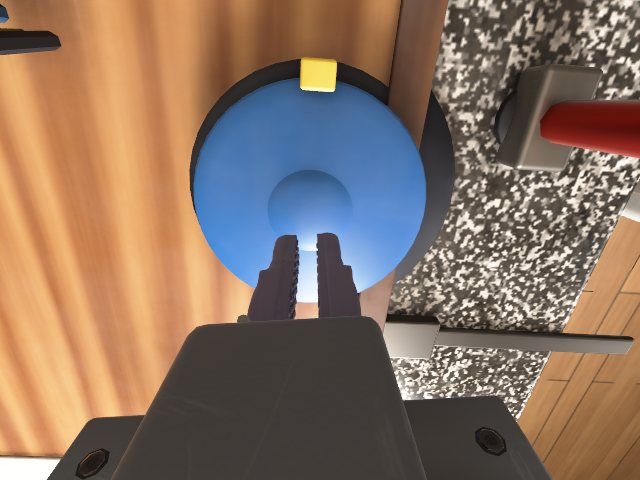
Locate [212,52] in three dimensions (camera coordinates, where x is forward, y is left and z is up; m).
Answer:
(0.208, 0.073, 0.128)

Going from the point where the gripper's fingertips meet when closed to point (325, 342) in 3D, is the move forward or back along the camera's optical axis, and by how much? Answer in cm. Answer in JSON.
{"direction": "back", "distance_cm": 12.4}

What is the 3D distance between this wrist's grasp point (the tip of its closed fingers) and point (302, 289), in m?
0.088

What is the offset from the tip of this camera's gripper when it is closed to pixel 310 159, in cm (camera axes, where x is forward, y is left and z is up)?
(3.2, 0.0, 5.7)

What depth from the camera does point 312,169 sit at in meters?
0.203

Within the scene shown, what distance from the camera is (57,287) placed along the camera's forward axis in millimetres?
284

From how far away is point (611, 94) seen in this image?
0.777 ft

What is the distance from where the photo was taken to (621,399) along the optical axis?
178.7 cm

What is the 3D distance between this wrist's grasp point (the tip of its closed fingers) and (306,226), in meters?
0.049

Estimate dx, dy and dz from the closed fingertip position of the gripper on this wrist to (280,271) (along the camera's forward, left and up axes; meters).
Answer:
(-0.041, 0.010, -0.009)

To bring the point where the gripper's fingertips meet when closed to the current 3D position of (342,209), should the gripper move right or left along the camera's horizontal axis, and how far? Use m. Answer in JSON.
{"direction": "right", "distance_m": 0.022}

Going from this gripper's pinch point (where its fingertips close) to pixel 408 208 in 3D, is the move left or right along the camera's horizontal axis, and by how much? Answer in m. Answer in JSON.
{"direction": "right", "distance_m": 0.071}

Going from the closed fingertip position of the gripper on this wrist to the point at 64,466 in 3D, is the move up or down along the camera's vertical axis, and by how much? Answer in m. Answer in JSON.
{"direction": "down", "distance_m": 0.034}

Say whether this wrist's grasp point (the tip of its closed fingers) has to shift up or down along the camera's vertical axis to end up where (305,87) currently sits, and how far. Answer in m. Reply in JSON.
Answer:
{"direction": "up", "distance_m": 0.090}

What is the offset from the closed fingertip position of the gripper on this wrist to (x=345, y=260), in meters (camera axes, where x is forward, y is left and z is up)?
(0.066, -0.026, -0.011)

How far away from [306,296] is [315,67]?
6.51 inches

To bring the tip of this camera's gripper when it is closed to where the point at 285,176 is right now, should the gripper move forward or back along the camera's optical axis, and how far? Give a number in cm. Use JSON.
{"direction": "forward", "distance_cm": 3.6}

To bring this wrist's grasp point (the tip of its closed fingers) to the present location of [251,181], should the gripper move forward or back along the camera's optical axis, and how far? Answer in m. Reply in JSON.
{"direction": "forward", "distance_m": 0.039}

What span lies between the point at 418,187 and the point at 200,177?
0.502ft

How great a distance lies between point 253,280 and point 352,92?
0.155 m
